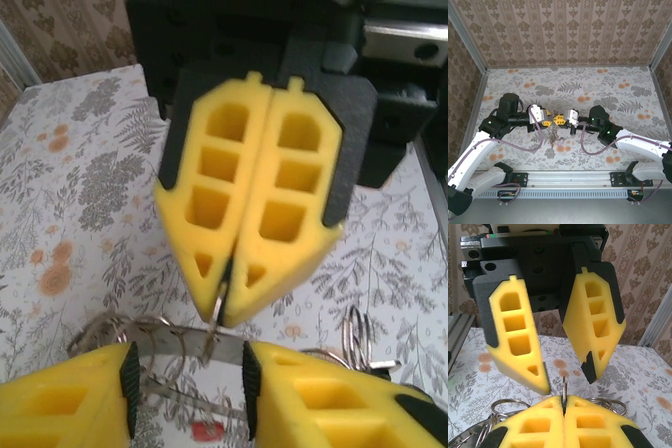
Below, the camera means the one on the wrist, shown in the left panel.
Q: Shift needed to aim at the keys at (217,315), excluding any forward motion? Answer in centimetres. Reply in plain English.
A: Just 0.7cm right and 1.1cm up.
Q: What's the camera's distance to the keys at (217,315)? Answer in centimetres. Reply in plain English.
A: 9.3cm or so.
